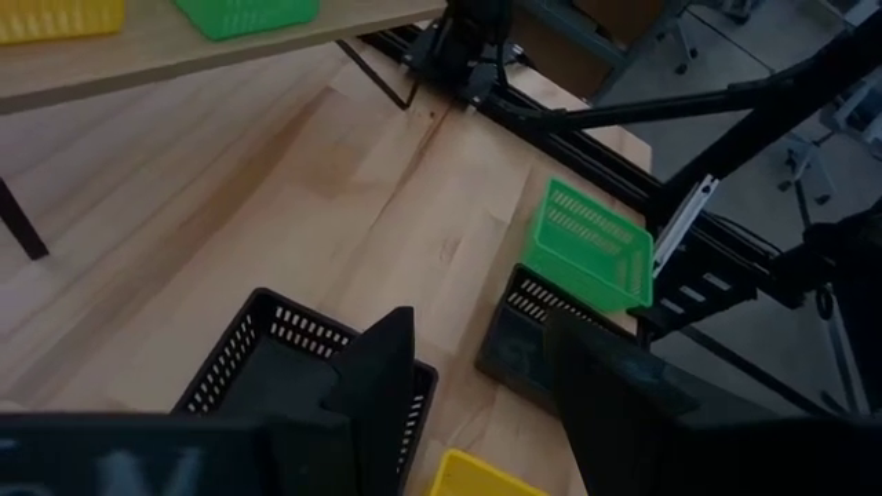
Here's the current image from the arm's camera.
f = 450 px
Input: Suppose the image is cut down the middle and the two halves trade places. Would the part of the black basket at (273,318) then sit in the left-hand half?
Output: No
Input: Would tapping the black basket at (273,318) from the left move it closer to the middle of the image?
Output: Yes
